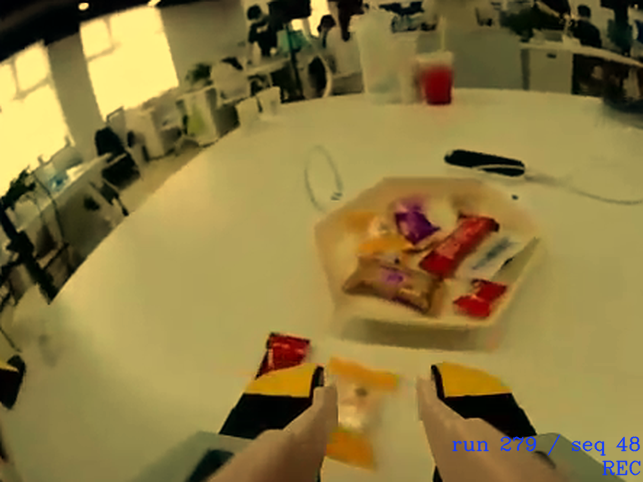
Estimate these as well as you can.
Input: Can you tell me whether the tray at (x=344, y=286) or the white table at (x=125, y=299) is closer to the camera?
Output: tray
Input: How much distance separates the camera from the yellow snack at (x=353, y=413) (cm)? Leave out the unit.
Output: 17.3
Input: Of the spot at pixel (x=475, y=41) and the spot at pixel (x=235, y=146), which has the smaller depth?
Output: spot at pixel (x=235, y=146)
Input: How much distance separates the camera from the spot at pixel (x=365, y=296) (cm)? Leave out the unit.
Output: 26.0
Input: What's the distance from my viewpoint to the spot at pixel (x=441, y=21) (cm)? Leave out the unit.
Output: 54.4
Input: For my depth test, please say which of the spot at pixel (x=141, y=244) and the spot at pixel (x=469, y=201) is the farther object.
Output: spot at pixel (x=141, y=244)
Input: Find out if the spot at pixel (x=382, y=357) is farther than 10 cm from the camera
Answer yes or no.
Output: Yes.
